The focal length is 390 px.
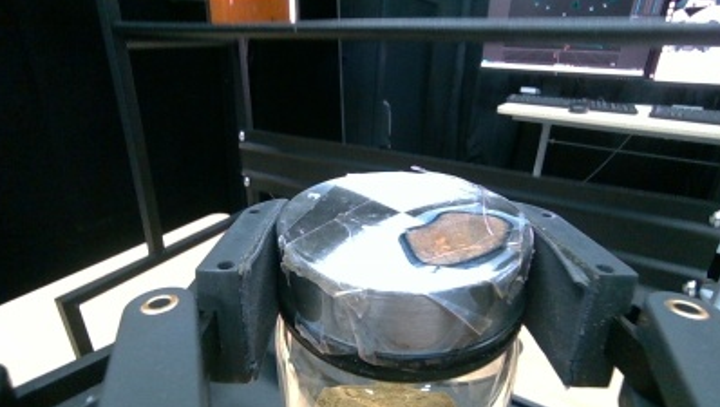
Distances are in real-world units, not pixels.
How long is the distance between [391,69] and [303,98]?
1.431 ft

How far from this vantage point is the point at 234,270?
0.07 meters

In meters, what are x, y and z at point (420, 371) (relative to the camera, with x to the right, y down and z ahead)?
(0.011, 0.032, 0.073)

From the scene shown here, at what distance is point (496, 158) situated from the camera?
207.4 cm

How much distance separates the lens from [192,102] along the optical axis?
1447 mm

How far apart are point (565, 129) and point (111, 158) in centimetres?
172.2

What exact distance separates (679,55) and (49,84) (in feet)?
6.76

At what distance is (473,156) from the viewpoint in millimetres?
2148

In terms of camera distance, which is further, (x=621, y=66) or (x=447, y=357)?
(x=621, y=66)

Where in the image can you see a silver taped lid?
[404, 246]

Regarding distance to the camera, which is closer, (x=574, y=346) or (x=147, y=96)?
(x=574, y=346)

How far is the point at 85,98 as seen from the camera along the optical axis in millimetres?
1094

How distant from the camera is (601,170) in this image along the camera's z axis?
1634mm

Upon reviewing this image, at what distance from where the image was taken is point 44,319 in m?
0.36

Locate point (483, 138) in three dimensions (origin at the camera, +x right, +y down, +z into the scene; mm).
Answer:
(660, -347, 2088)

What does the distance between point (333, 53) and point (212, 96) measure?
1.730 ft

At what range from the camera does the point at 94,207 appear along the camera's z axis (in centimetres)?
118.4

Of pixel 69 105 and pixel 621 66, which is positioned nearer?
pixel 69 105
